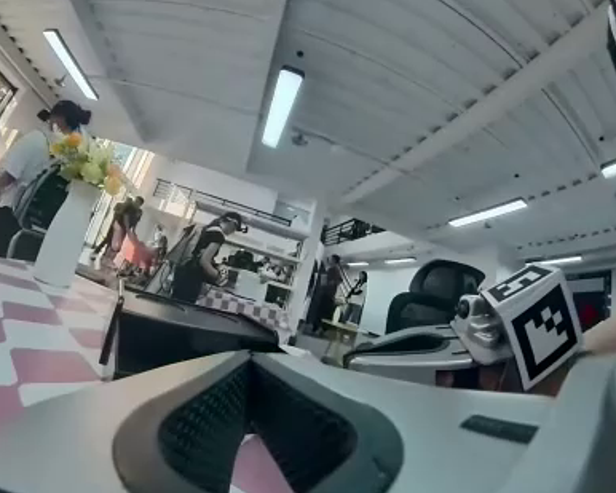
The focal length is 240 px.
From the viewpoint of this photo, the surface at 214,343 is 1.0 feet away.
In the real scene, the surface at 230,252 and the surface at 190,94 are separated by 8.6 feet, point to point.
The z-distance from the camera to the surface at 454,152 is 8.9 feet.
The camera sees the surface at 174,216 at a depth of 13.4 feet.
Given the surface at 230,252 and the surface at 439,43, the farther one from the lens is the surface at 230,252.
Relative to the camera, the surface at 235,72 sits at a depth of 6.8 feet.
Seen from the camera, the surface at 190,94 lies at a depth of 8.0 feet.
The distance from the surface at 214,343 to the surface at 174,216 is 14.9 feet.
